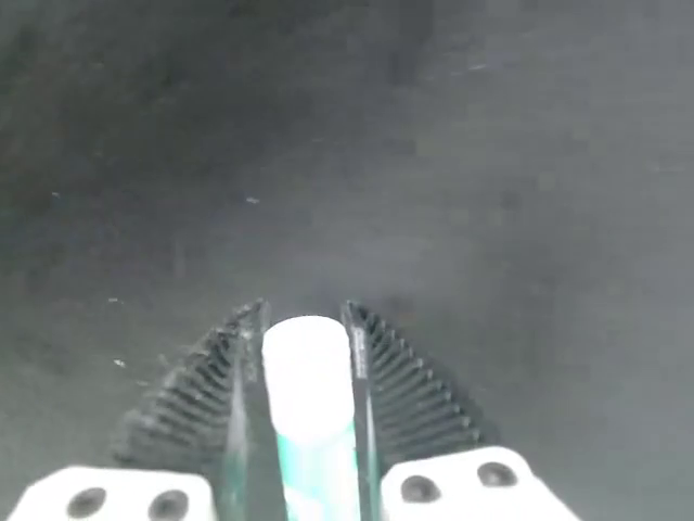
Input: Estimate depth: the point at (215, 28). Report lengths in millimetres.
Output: 133 millimetres
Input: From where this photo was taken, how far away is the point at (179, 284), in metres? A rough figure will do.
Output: 0.15 metres
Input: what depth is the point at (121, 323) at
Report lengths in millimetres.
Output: 151 millimetres
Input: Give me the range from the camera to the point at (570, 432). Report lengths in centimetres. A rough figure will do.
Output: 19 centimetres
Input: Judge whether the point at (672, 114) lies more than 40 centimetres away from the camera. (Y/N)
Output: N
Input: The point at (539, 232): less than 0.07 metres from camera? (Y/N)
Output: N
